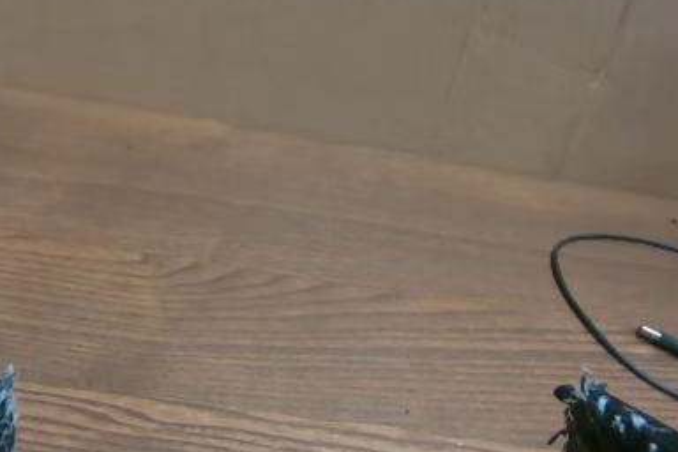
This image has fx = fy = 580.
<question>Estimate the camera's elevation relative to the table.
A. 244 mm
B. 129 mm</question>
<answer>A</answer>
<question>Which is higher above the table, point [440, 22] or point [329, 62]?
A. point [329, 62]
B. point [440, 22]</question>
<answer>B</answer>
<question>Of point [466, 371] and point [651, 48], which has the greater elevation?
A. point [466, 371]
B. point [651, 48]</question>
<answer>B</answer>
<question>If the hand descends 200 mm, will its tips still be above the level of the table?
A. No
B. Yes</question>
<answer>A</answer>
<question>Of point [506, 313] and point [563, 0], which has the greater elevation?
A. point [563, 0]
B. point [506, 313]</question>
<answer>A</answer>
